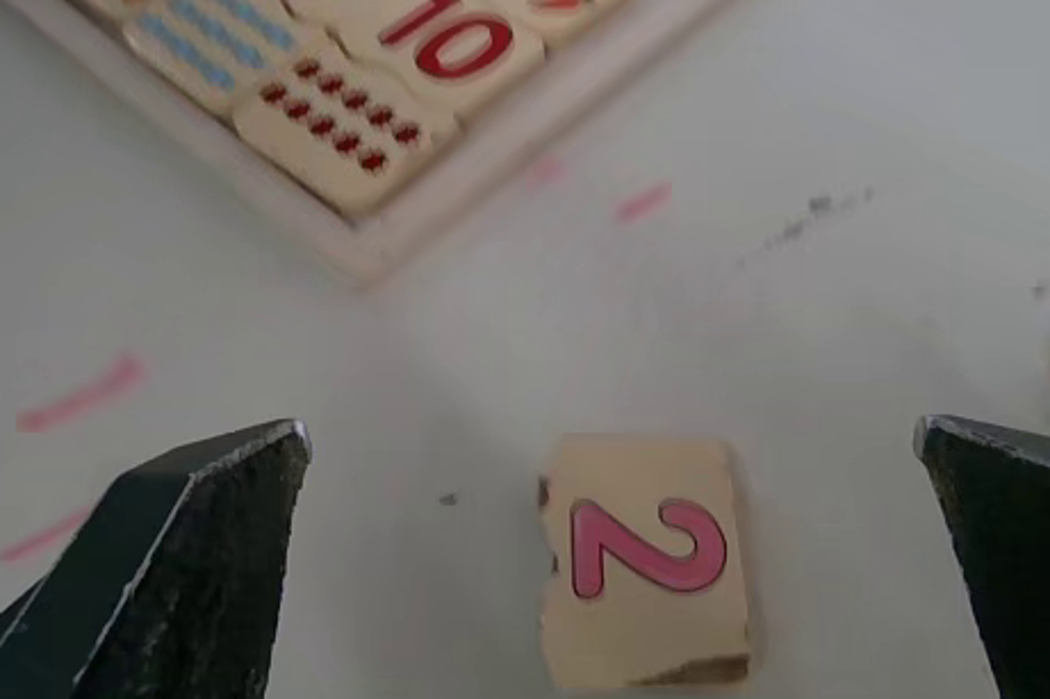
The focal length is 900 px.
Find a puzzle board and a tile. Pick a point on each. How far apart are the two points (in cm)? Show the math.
Puzzle board: at (367, 30), depth ≈ 17.8 cm
Tile: at (645, 606), depth ≈ 11.8 cm
Difference in the image plane ≈ 11.1 cm
Depth difference = 17.8 − 11.8 = 6.0 cm
Straight-line distance = √(difference in the image plane² + depth difference²) = √(11.1² + 6.0²) = 12.6 cm
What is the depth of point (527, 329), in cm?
14.6
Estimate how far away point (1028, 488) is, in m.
0.081
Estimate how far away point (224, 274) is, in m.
0.153
